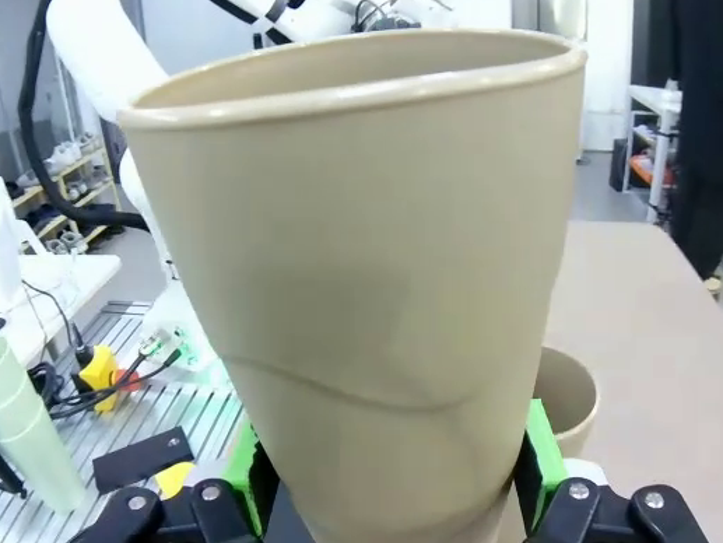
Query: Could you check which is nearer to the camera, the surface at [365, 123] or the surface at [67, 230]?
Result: surface at [365, 123]
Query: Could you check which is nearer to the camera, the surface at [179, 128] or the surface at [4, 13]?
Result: surface at [179, 128]
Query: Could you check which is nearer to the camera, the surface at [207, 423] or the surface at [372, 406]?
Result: surface at [372, 406]
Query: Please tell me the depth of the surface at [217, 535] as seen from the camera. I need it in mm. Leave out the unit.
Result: 84
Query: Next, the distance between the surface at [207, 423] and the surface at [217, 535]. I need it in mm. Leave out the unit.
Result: 668
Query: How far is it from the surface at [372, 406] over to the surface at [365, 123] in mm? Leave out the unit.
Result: 46
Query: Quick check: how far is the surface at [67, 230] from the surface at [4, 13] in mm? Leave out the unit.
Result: 1502
